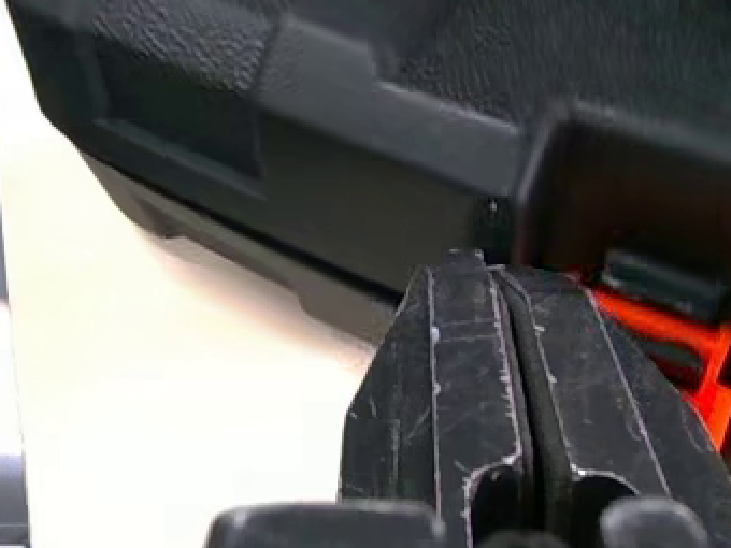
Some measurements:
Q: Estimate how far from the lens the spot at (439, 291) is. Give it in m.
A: It's about 0.091 m away.
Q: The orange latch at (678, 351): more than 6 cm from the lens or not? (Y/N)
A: Y
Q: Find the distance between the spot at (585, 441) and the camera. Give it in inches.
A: I'd estimate 2.4 in.
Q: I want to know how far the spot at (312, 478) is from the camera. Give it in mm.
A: About 153 mm.
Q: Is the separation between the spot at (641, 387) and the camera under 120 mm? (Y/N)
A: Y
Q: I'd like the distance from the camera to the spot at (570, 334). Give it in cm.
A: It's about 8.0 cm away.
